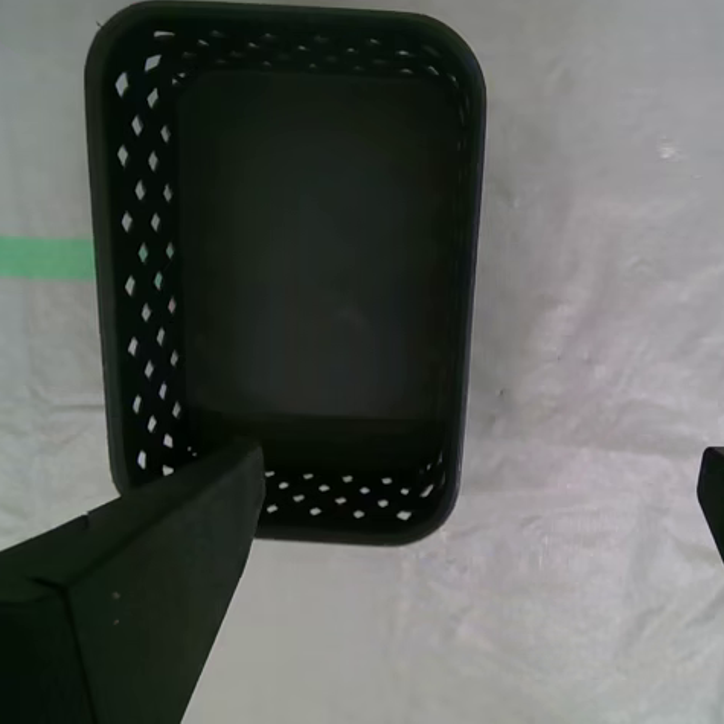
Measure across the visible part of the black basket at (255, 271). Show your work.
Actual size ≈ 13.6 cm
Edge pixels: (97, 264), (473, 282)
Apparent size = √((473 − 97)² + (282 − 264)²) = 376 px
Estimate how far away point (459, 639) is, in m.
0.311
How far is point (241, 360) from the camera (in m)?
0.276
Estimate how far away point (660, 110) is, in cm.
25.0
